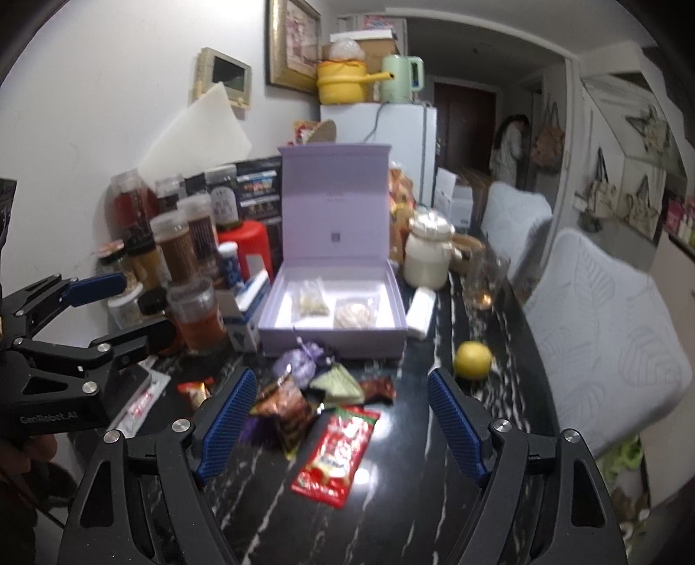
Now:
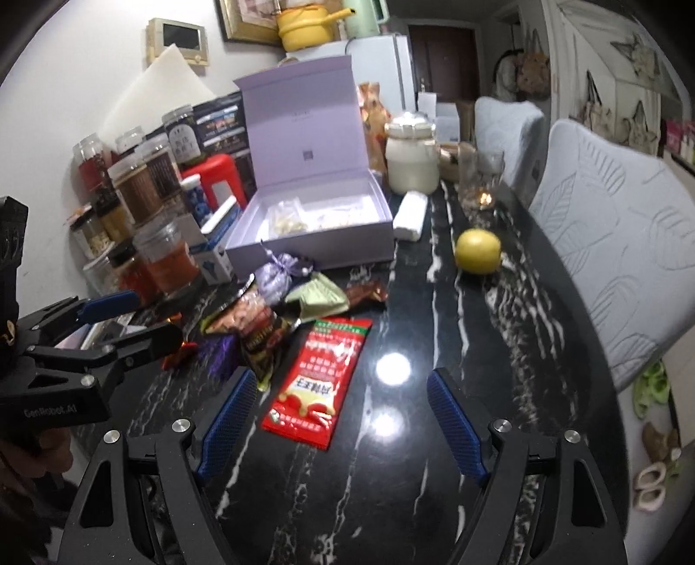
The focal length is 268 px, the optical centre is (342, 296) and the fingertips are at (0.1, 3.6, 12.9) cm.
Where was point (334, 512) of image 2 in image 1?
[344, 552]
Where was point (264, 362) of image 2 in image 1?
[294, 438]
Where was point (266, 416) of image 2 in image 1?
[294, 481]
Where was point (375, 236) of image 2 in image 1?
[389, 338]
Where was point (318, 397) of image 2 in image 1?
[337, 470]
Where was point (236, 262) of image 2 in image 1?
[266, 339]
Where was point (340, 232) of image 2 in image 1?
[361, 333]
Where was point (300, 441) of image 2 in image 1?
[320, 501]
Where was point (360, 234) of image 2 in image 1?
[378, 335]
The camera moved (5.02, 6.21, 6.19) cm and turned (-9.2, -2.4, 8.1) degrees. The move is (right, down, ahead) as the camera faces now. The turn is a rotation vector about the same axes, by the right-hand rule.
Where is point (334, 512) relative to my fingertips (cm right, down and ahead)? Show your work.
Same point in image 1: (344, 552)
Lens distortion: too large to triangulate
Depth by eye ≈ 14.9 cm
Right of the camera ≈ -0.5 cm
Down from the camera ≈ 15.8 cm
Offset = (right, down, depth) - fingertips = (-0.5, 15.8, 14.9) - (0.1, 3.6, 12.9) = (-0.6, 12.2, 2.0) cm
Would closing now pinch that exact spot? no
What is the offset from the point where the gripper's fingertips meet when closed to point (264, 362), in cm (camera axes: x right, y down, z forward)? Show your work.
Same point in image 1: (294, 438)
Lens distortion: noticeable, but triangulation still works here
With the camera's turn undone = (294, 438) rotated by (9.2, 2.4, -8.1) degrees = (324, 390)
Parallax in x = 324 - 264 = 60 px
Pixels from centre = 324 - 342 = -18 px
Depth = (focal length × move right - pixels from centre × move ahead) / parallax = (268 × 5.02 - (-18) × 6.19) / 60 = (1345.36 - (-111.42)) / 60 = 1456.78 / 60 = 24.3 cm
Right of the camera ≈ -7.4 cm
Down from the camera ≈ 6.3 cm
Offset = (right, down, depth) - fingertips = (-7.4, 6.3, 24.3) - (0.1, 3.6, 12.9) = (-7.5, 2.7, 11.4) cm
Would closing now pinch that exact spot? no
